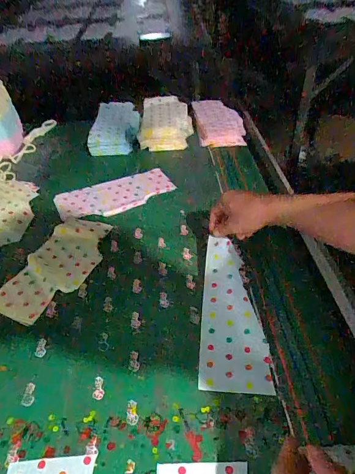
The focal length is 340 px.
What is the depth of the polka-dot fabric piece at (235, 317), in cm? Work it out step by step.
Endpoints: (227, 238), (217, 392)
Real size ≈ 26.1 cm
Apparent size = √((227 − 217)² + (392 − 238)²) = 154 px
Distance = focal length × real size / apparent size = 340 × 26.1 / 154 = 57.6 cm
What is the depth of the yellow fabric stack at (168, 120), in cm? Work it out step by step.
Endpoints: (139, 130), (193, 130)
Real size ≈ 17.5 cm
Apparent size = 193 − 139 = 54 px
Distance = focal length × real size / apparent size = 340 × 17.5 / 54 = 110.2 cm
